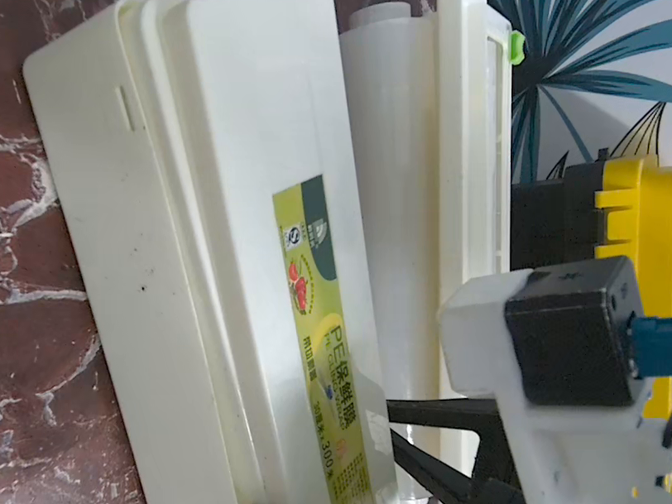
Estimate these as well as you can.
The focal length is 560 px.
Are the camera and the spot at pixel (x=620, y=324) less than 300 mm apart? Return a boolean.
True
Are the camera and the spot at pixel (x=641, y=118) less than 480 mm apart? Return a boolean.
False
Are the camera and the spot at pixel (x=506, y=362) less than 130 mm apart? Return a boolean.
False
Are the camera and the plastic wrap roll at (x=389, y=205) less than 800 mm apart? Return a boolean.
True
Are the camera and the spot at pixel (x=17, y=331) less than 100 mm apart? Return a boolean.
False
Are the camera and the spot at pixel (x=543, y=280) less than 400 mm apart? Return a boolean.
True
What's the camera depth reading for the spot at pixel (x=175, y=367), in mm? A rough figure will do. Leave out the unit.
211
